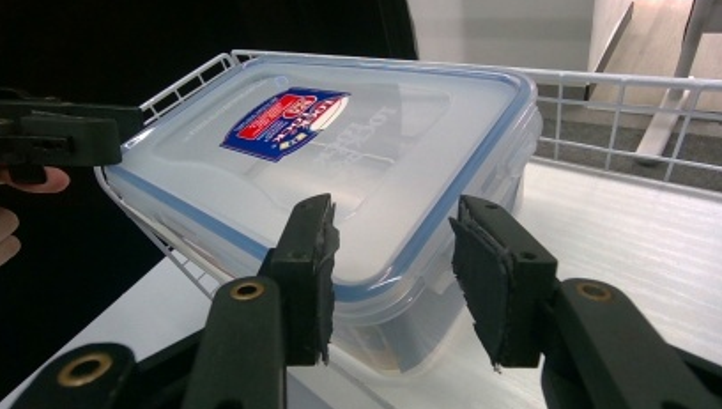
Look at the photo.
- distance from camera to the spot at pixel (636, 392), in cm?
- 5.0 centimeters
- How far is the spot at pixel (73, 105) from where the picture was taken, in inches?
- 8.7 inches
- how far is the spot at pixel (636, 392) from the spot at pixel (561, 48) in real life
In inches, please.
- 66.0 inches
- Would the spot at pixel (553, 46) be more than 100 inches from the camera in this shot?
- no
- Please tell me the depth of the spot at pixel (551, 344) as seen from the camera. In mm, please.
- 74 millimeters
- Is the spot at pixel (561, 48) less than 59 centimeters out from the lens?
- no
